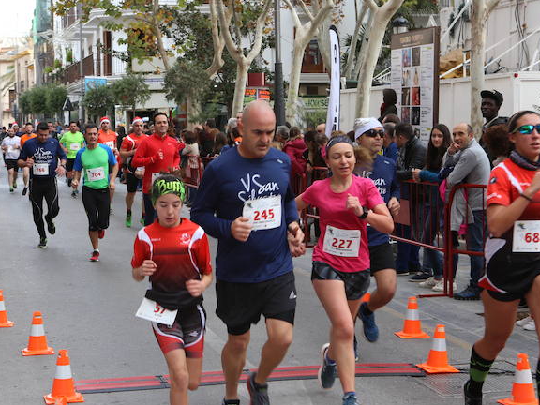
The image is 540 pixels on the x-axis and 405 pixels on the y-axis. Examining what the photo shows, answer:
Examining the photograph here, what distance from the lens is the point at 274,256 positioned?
594 centimetres

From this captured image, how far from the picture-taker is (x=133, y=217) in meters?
20.4

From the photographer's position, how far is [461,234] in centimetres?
1097

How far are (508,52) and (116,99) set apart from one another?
24.3m

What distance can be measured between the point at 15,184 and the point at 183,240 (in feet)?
76.9

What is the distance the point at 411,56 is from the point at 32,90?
6567 centimetres

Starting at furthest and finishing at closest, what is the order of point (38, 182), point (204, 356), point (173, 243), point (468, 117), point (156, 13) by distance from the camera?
point (156, 13) → point (468, 117) → point (38, 182) → point (204, 356) → point (173, 243)

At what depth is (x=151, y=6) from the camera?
1374 inches

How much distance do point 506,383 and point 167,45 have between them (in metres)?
45.3

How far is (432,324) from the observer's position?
9.59m

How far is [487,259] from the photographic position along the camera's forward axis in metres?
5.85

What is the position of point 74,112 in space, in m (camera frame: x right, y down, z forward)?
(-14.37, -6.65, 74.19)

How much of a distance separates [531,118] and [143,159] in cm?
1050

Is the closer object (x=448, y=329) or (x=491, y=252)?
(x=491, y=252)

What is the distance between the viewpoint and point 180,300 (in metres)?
5.68

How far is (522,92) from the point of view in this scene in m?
23.4

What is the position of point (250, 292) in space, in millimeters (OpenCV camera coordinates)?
(-112, 528, 5902)

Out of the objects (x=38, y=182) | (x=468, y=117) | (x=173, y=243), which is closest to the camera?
(x=173, y=243)

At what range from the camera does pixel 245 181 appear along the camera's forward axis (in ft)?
19.4

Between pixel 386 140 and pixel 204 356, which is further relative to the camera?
pixel 386 140

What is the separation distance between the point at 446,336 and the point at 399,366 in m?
1.36

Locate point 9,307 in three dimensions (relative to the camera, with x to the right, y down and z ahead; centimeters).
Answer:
(-271, 110, 1045)

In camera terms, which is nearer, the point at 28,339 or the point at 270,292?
the point at 270,292
